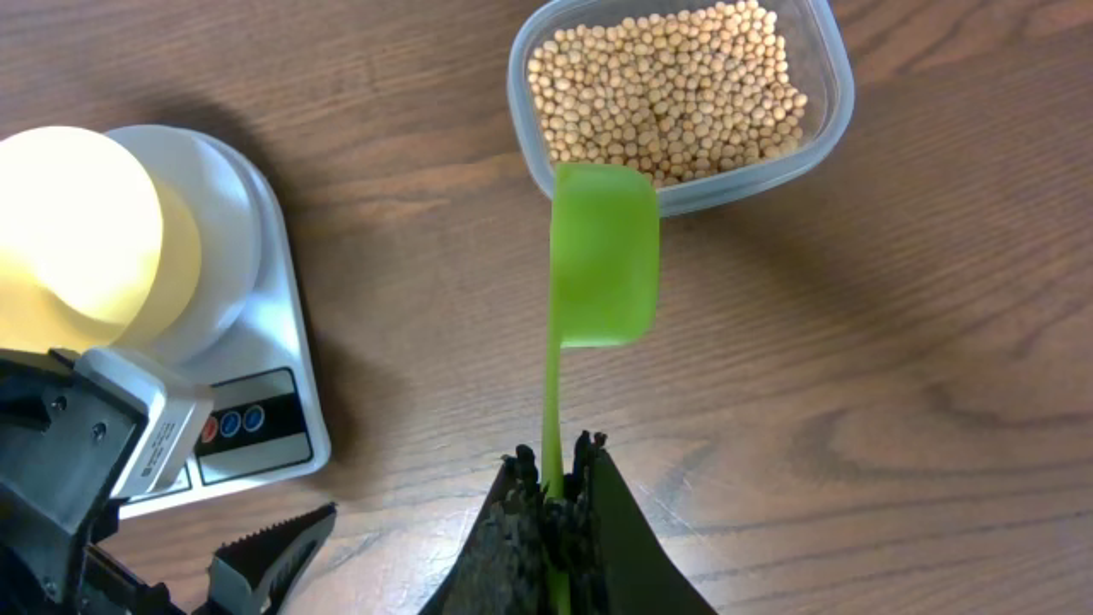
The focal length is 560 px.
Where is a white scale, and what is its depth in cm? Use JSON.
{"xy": [233, 344], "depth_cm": 31.4}
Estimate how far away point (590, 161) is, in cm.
28.1
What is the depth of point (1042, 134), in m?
0.325
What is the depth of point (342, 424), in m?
0.329
